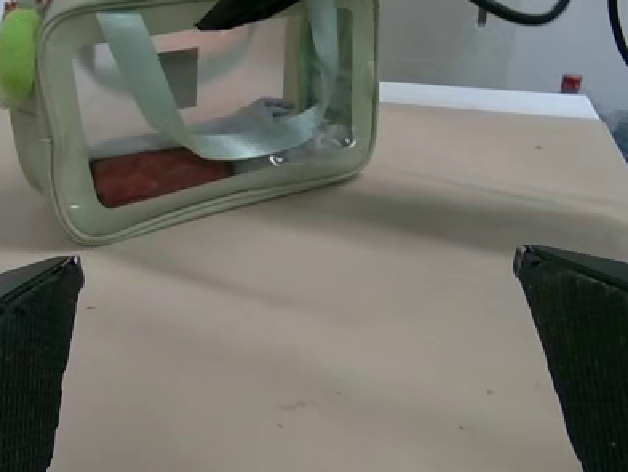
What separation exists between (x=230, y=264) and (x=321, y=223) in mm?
84

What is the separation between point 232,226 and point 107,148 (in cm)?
9.8

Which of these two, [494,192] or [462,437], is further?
[494,192]

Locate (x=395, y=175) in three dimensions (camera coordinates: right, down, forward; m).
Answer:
(0.065, -0.049, 0.521)

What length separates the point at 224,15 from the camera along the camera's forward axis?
1.282 ft

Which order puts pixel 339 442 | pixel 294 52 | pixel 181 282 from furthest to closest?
pixel 294 52
pixel 181 282
pixel 339 442

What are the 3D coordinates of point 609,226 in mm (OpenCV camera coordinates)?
(199, -7, 448)

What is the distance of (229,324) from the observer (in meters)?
0.328

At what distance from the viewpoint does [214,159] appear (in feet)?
1.347

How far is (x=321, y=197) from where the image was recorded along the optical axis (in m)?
0.478

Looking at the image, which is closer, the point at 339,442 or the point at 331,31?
the point at 339,442

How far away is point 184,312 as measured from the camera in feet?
1.102

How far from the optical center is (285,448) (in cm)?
25.5

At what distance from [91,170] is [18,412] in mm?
347

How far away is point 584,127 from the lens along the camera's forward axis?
64.3 centimetres

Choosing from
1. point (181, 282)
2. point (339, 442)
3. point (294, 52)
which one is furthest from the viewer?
point (294, 52)

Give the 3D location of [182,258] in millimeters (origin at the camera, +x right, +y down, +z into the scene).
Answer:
(-81, 14, 389)

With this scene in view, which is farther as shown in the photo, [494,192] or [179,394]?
[494,192]

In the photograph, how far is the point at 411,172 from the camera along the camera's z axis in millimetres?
525

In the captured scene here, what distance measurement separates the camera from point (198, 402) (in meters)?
0.275

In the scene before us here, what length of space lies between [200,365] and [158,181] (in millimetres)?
158

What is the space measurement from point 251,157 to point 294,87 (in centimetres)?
8.0

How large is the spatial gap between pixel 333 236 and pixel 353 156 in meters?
0.095
